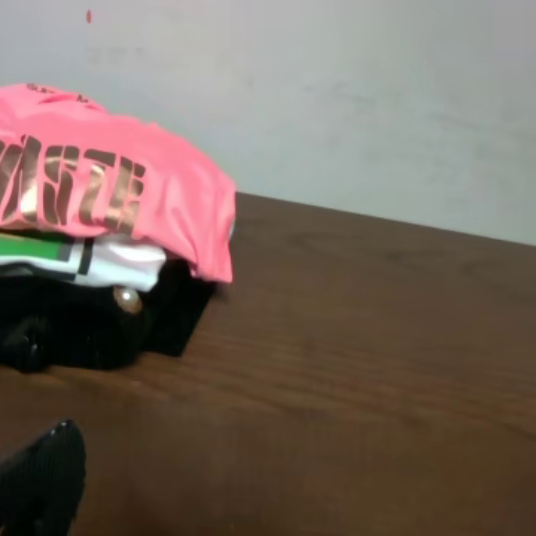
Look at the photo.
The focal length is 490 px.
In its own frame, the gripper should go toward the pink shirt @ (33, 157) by 16.9 cm to the left and 0.3 cm up.
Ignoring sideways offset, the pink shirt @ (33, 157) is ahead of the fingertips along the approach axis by 22.8 cm.
